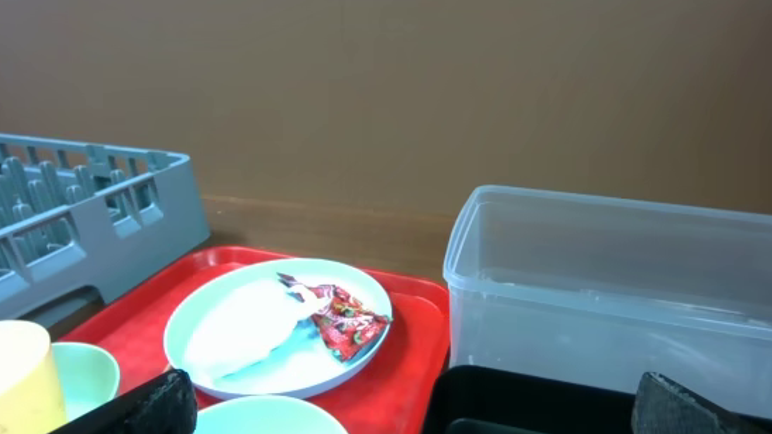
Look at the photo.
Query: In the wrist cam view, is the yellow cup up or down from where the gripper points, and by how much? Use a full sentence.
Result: To bring the jaws onto the yellow cup vertically in the wrist view, the gripper should travel 10.0 centimetres down.
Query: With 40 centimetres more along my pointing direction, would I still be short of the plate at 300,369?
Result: no
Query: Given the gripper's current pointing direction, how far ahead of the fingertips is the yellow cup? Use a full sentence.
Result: Counting only the direction the gripper points, the yellow cup is ahead of the jaw tips by 9.4 centimetres.
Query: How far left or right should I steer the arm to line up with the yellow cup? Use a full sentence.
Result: The lateral offset of the yellow cup from the gripper fingertips is 19.7 centimetres to the left.
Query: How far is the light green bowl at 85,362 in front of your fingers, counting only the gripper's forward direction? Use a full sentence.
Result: To be level with the light green bowl at 85,362, the gripper must still advance 16.6 centimetres.
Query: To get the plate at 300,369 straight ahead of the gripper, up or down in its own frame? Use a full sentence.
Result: For pointing at the plate at 300,369, the required vertical shift in the gripper's frame is down.
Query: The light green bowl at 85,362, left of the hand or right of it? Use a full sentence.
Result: To bring the tool in line with the light green bowl at 85,362, nudge it left.
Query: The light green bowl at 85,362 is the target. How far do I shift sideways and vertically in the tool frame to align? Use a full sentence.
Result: The alignment correction needed for the light green bowl at 85,362 in the gripper's own frame is 22.2 centimetres to the left and 13.9 centimetres down.
